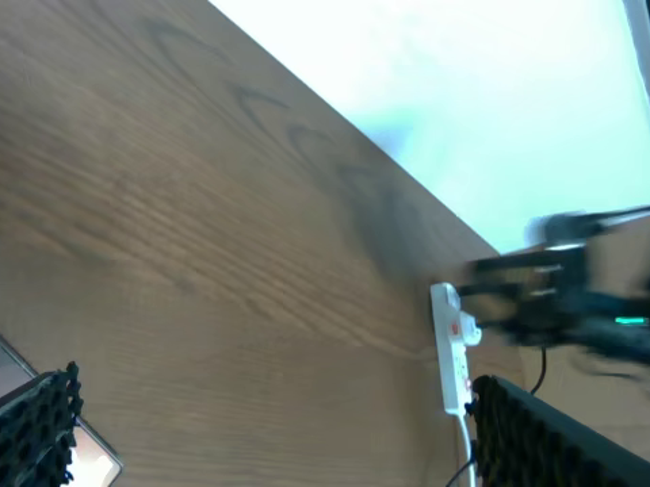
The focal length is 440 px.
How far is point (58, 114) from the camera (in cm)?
33.6
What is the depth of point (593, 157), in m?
0.774
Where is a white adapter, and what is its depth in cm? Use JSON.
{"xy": [459, 333], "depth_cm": 69.5}
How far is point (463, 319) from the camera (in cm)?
69.2
